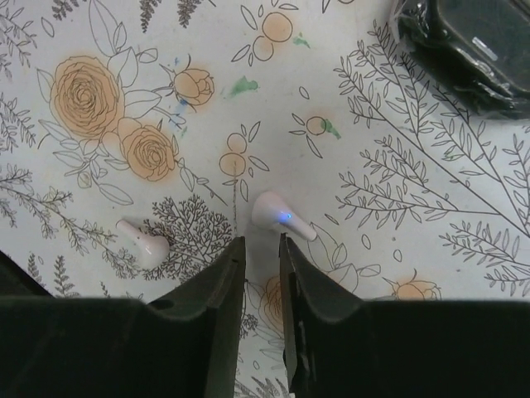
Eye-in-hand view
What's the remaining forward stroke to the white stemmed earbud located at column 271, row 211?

13 mm.

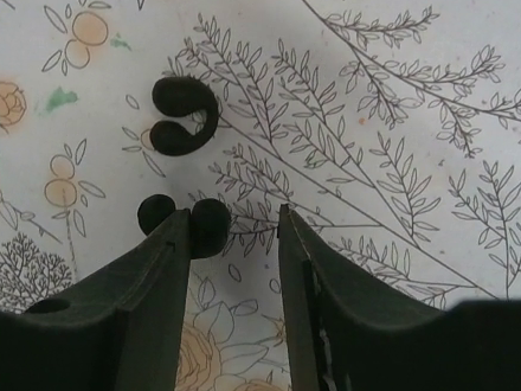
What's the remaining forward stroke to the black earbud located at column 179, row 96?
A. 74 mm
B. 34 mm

B

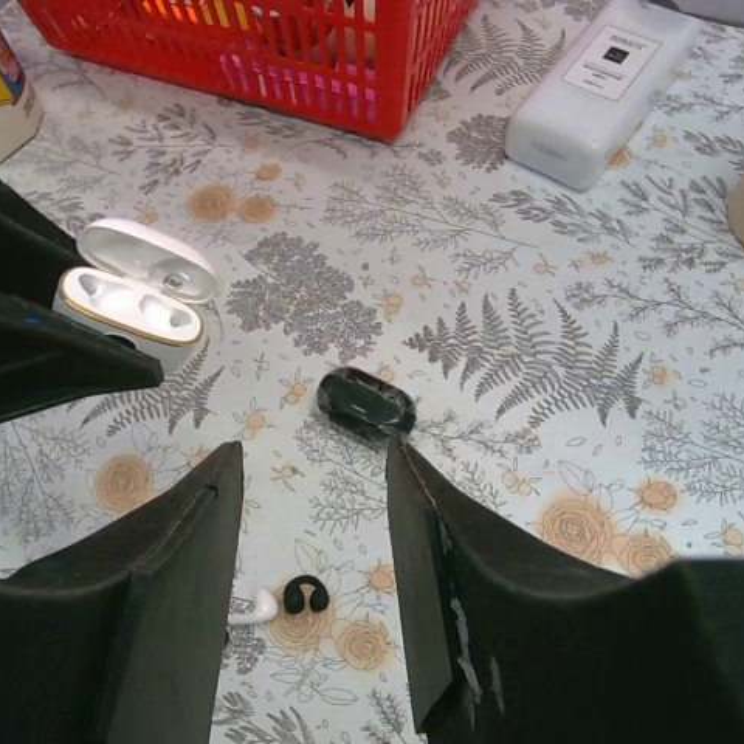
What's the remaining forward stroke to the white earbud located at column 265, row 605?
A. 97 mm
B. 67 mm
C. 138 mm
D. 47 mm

D

